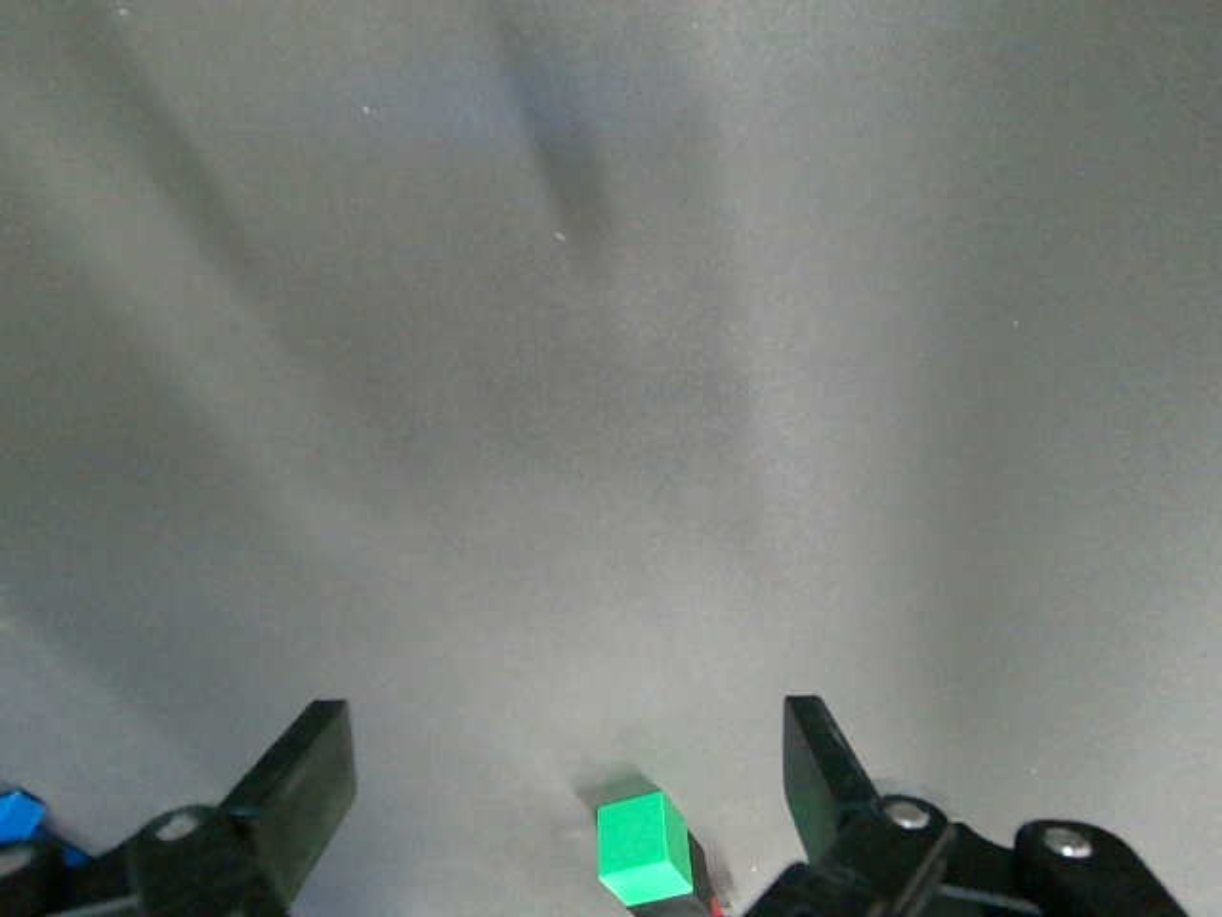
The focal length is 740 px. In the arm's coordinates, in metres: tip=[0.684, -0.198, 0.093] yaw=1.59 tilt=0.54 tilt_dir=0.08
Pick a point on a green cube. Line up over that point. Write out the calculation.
Green cube: at (642, 849)
Going straight down, the gripper lands at: (571, 483)
Gap right in the picture ≈ 0.022 m
Gap up in the picture ≈ -0.197 m
Picture right, in the arm's axes = (cos(yaw), sin(yaw)) = (cos(1.59), sin(1.59)) = (-0.019, 1.000)
Picture up, in the arm's axes = (-sin(yaw), cos(yaw)) = (-1.000, -0.019)
Move = gap right × picture right + gap up × picture up = 0.022 × (-0.019, 1.000) + (-0.197) × (-1.000, -0.019) = (0.197, 0.026) m
New position = tip + move = (0.684, -0.198) + (0.197, 0.026) = (0.881, -0.172) m
Distance to move = √(0.197² + 0.026²) = 0.199 m
Already lined up (within 0.02 m)? 0.199 ≥ 0.02, so no
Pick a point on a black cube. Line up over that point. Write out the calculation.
Black cube: at (692, 868)
Going straight down, the gripper lands at: (571, 483)
Gap right in the picture ≈ 0.047 m
Gap up in the picture ≈ -0.229 m
Picture right, in the arm's axes = (cos(yaw), sin(yaw)) = (cos(1.59), sin(1.59)) = (-0.019, 1.000)
Picture up, in the arm's axes = (-sin(yaw), cos(yaw)) = (-1.000, -0.019)
Move = gap right × picture right + gap up × picture up = 0.047 × (-0.019, 1.000) + (-0.229) × (-1.000, -0.019) = (0.228, 0.051) m
New position = tip + move = (0.684, -0.198) + (0.228, 0.051) = (0.912, -0.147) m
Distance to move = √(0.228² + 0.051²) = 0.234 m
Already lined up (within 0.02 m)? 0.234 ≥ 0.02, so no
